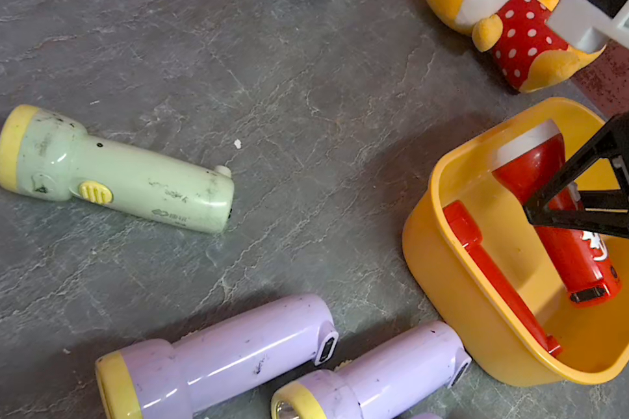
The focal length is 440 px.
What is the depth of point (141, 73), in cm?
32.4
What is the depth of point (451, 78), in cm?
46.0
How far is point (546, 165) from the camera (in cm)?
28.6
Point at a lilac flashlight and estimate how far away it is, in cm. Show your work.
Location: (158, 381)
Endpoints: (105, 411), (334, 326)
Span in the image = √((334 − 105)² + (411 − 326)²) = 244 px
Real span ≈ 11.7 cm
Depth = focal length × real span ÷ span in the image = 440 × 11.7 ÷ 244 = 21.1 cm
